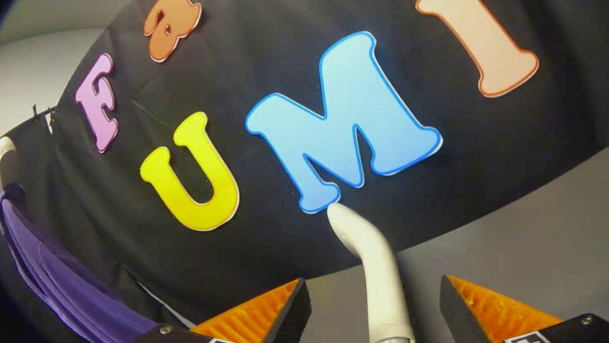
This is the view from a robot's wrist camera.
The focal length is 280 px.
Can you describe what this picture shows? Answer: A gripper with orange fingers faces a black cloth decorated with colorful cutout letters, with a curved pale rod reaching up toward a blue M and purple fabric off to the left.
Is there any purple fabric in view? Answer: Yes, on the left side.
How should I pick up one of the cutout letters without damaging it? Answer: Gently, by its edges, without bending it.
What's farther from the viewpoint: point (175, 139) or the point at (582, 246)? Answer in a sentence. Answer: My answer is point (175, 139).
